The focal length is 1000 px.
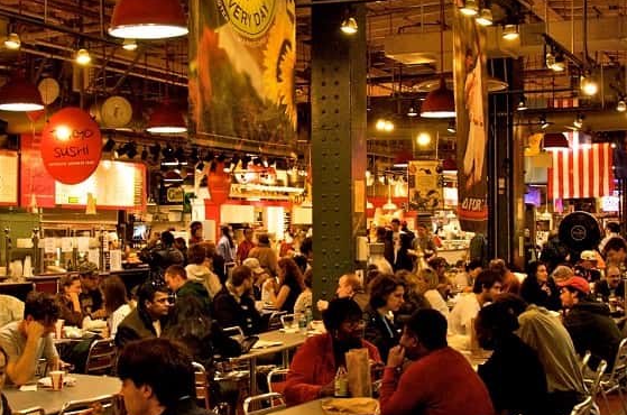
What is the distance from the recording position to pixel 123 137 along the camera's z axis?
696 inches

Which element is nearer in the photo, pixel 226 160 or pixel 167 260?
pixel 167 260

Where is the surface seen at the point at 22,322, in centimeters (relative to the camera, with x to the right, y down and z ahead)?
(-190, 75, 656)

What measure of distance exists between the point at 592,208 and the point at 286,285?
17997 millimetres

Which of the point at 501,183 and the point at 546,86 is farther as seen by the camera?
the point at 546,86

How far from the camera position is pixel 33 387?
20.6ft

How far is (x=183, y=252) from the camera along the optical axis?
56.6 feet

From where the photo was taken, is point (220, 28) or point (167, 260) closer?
point (220, 28)

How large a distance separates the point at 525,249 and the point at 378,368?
11.8 metres

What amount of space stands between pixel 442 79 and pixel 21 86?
22.1 ft

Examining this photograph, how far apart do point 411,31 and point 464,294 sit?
6.78 meters

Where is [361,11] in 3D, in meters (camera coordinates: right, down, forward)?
(0.45, -1.82, 9.36)

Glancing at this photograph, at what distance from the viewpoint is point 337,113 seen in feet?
29.7

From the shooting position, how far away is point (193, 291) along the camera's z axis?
7842mm

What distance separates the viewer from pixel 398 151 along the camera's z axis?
985 inches

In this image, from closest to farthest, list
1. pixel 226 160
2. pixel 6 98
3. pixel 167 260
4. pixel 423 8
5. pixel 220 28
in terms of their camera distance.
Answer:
1. pixel 220 28
2. pixel 6 98
3. pixel 423 8
4. pixel 167 260
5. pixel 226 160

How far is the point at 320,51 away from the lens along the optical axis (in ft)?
30.0

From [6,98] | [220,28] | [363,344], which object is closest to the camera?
[220,28]

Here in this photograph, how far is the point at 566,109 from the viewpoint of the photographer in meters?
18.9

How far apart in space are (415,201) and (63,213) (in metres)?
7.73

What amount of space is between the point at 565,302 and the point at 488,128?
591 centimetres

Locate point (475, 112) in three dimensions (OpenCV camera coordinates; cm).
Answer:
(141, -83, 878)

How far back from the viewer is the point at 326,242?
8.99 meters
